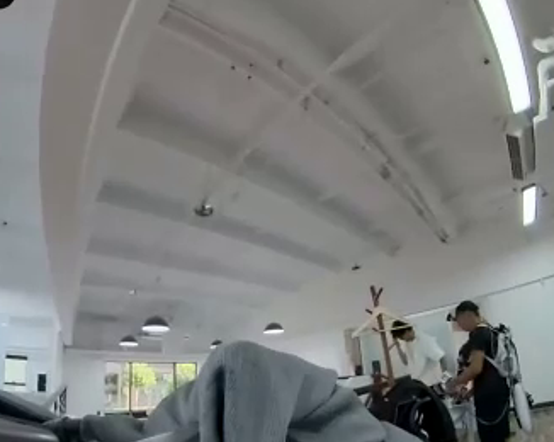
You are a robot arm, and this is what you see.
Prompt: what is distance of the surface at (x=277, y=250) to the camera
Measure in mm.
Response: 4936 mm

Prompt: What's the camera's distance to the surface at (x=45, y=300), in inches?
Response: 165.3 in

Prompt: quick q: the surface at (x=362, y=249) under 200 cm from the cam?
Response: No

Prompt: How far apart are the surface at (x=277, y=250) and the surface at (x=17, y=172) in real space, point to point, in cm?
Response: 436.5 cm

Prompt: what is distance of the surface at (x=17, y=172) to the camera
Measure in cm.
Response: 249.4 cm

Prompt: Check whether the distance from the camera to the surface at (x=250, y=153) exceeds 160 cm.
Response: Yes

